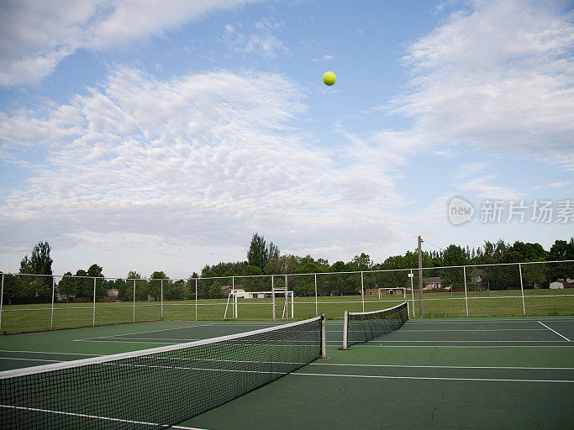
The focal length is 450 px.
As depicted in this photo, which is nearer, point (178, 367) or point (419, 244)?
point (178, 367)

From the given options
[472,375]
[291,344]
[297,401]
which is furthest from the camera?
[291,344]

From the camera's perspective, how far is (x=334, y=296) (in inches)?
1215

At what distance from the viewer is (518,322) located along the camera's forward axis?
19.5 meters

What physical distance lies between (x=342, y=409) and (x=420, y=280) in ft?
57.8

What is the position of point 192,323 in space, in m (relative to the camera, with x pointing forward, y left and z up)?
(25.77, 5.36, -6.17)

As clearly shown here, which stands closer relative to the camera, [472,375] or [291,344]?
[472,375]

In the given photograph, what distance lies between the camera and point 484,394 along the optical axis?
6987mm

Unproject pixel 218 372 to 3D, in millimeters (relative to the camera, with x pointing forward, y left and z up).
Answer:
(9412, 1421, -3265)

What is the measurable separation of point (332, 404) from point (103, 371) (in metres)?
5.49

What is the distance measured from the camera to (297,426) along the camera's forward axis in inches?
223

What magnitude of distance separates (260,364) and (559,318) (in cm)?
1632

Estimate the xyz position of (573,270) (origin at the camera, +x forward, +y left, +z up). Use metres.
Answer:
(26.54, -17.12, -3.30)

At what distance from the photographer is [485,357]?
10450mm

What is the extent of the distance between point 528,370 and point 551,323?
1099 centimetres

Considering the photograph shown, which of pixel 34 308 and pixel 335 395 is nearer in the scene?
pixel 335 395

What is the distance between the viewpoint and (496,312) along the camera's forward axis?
97.2ft

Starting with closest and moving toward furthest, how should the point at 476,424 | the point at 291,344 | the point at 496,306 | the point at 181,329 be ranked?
the point at 476,424, the point at 291,344, the point at 181,329, the point at 496,306

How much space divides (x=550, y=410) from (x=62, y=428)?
633 centimetres

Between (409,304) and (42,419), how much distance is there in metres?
24.1

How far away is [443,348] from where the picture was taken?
12059mm

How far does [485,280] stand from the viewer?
2805 cm

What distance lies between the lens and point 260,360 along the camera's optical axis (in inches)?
420
